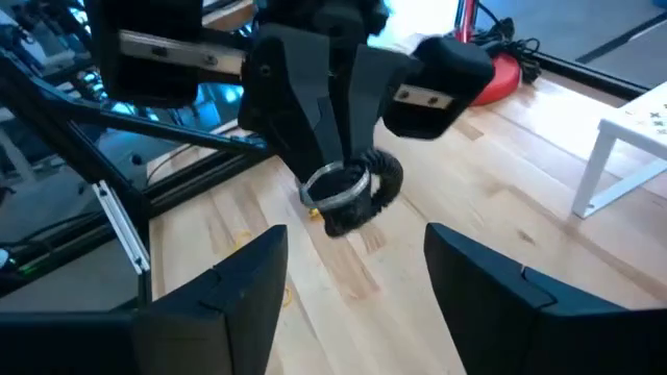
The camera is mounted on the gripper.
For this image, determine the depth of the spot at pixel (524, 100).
around 544 millimeters
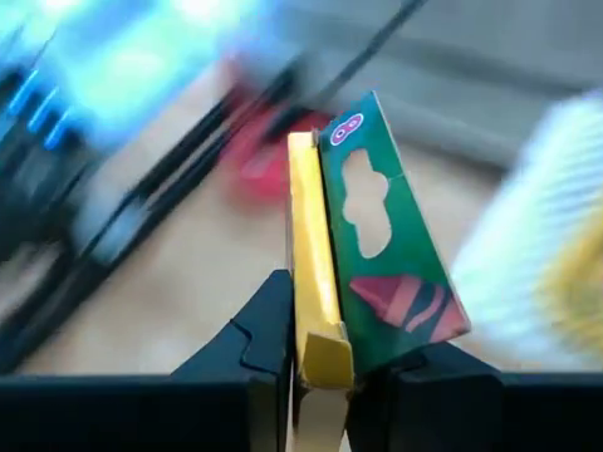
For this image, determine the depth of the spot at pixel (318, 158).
around 110 millimeters
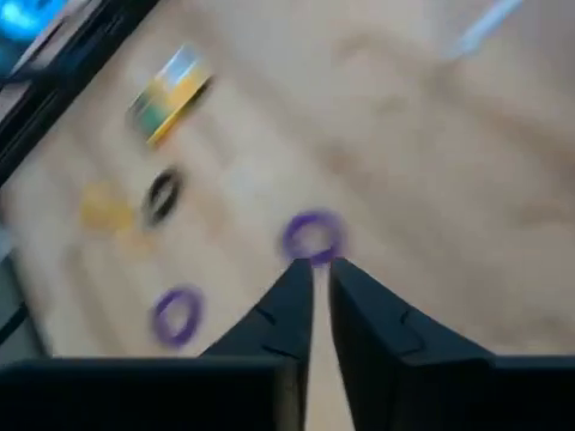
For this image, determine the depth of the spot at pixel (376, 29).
around 372 millimeters
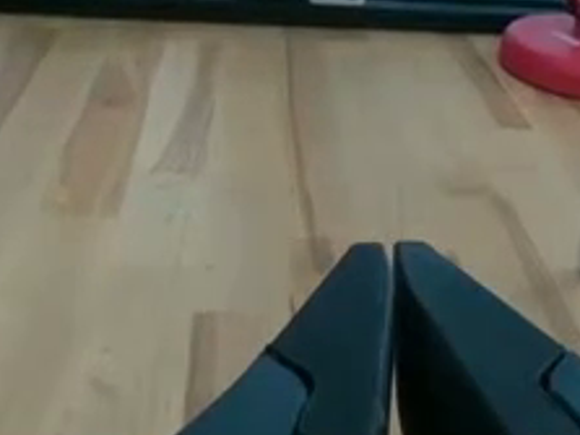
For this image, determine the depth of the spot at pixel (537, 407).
around 66 millimeters
